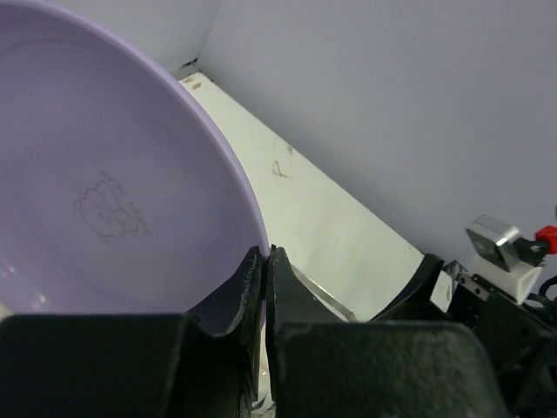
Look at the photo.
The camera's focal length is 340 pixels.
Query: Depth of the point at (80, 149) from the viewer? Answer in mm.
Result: Roughly 150 mm from the viewpoint.
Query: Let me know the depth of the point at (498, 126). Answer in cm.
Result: Approximately 59.2 cm.
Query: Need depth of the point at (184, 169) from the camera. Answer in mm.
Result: 143 mm, roughly.
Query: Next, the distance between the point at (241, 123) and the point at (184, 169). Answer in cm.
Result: Close to 55.3 cm.
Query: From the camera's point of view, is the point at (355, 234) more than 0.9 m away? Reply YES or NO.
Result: NO
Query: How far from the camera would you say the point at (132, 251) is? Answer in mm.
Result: 170 mm.
